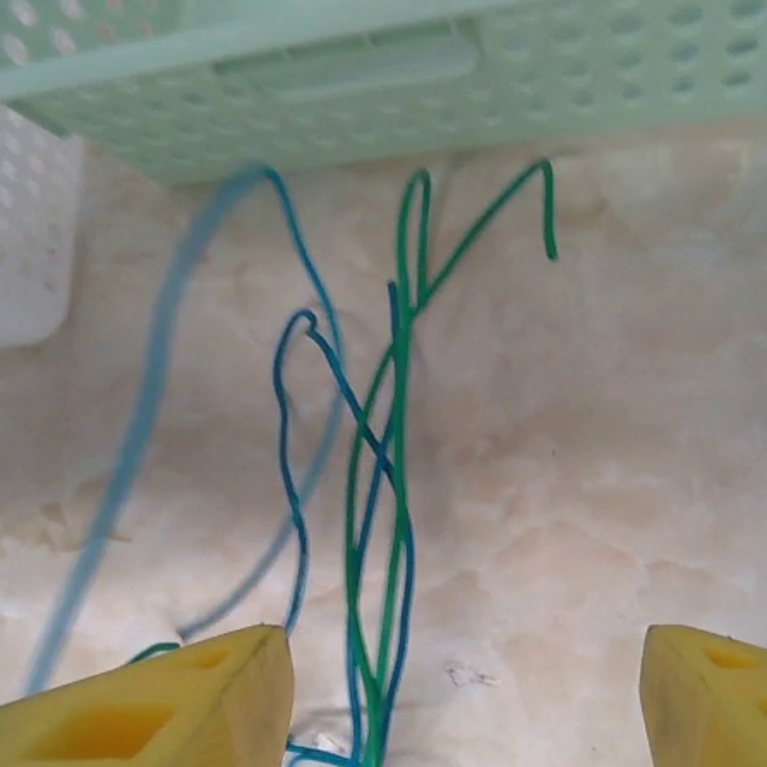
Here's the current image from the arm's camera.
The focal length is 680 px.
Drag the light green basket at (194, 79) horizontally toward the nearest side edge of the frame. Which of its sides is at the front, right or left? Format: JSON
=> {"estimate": "left"}
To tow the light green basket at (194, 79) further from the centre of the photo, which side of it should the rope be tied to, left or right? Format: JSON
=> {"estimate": "left"}
